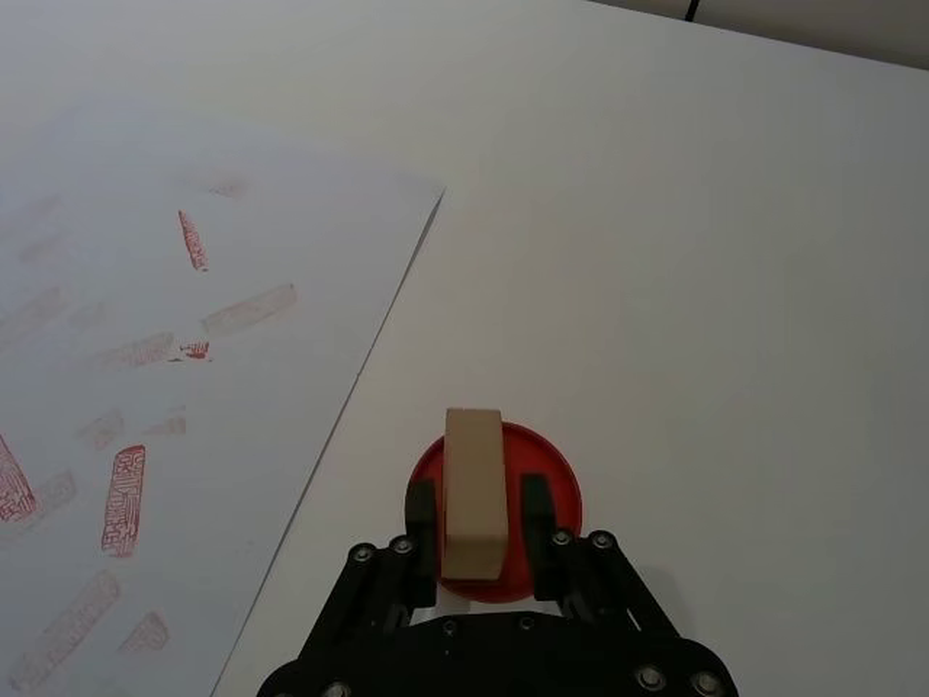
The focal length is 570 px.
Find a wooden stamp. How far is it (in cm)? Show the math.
Position in the image: (473, 494)
Edges: (474, 579), (477, 410)
Span in pixels = sqrt((477 - 474)**2 + (579 - 410)**2) = 169 px
Real span ~ 5.0 cm
Distance from the camera = focal length * real span / span in pixels = 570 * 5.0 / 169 = 16.9 cm
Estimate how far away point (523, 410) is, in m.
0.231
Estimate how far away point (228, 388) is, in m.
0.236
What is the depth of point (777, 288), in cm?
24.9
